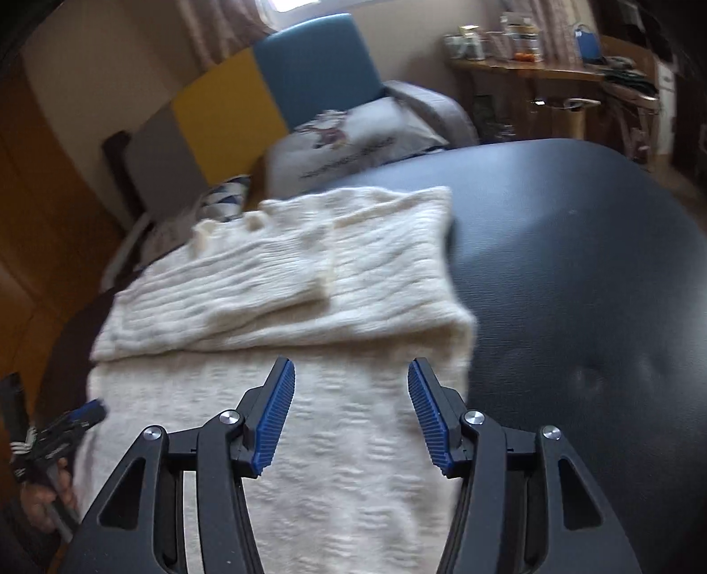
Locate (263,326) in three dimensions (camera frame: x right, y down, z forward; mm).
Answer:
(-64, 28, 188)

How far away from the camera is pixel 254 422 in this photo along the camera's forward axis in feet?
0.234

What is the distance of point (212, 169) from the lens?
2.937 feet

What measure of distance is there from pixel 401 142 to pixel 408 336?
2.198ft

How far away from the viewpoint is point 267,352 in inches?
7.21

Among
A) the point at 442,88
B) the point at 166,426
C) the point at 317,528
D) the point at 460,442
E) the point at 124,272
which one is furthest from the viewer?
the point at 442,88

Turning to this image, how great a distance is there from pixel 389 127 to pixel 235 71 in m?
0.616

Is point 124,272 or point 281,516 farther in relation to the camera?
point 124,272

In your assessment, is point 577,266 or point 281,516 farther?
point 577,266

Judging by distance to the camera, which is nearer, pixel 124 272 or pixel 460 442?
pixel 460 442

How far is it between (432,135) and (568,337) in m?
0.701

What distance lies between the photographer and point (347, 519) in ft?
0.320

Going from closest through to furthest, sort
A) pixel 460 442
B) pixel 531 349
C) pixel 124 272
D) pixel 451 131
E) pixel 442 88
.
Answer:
pixel 460 442, pixel 531 349, pixel 451 131, pixel 124 272, pixel 442 88

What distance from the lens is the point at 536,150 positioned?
10.00 inches

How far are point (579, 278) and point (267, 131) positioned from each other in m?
0.996

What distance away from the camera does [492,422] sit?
70mm

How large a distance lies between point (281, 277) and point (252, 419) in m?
0.141

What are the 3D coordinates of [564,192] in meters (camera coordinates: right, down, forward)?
(0.204, -0.093, 0.197)

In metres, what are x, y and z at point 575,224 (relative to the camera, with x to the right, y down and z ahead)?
(0.187, -0.054, 0.171)

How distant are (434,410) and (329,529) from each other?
0.292 ft

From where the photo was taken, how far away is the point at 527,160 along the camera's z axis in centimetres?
24.7

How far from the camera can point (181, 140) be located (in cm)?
80.8

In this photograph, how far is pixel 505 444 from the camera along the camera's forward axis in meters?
0.060
